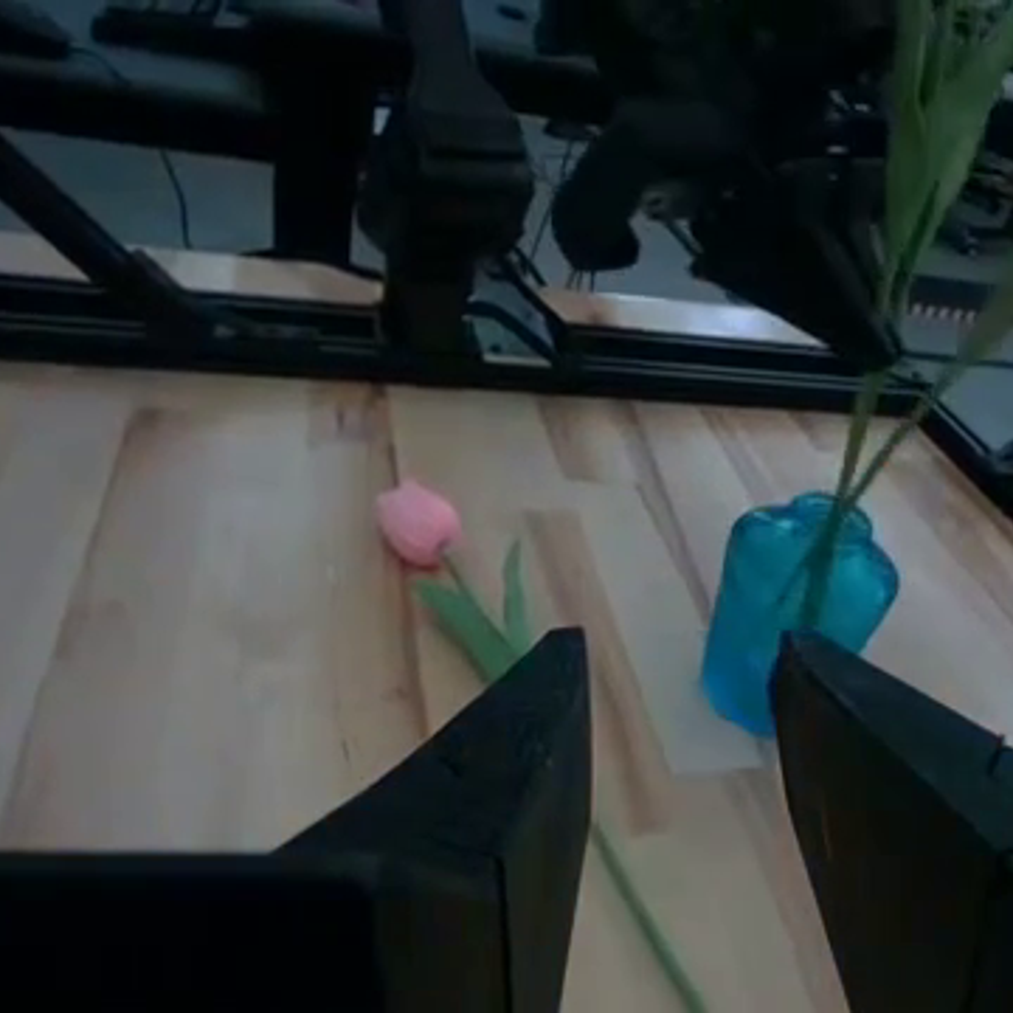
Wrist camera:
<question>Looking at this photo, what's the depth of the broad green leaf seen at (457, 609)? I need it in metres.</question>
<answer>0.407 metres.</answer>
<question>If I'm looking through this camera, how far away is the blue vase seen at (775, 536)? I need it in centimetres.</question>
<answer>37.4 centimetres.</answer>
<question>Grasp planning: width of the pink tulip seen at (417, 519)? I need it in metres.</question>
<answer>0.043 metres.</answer>
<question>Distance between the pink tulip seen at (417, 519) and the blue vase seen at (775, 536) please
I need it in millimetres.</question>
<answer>168 millimetres.</answer>
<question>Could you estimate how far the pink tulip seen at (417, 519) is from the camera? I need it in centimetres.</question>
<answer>43.1 centimetres.</answer>
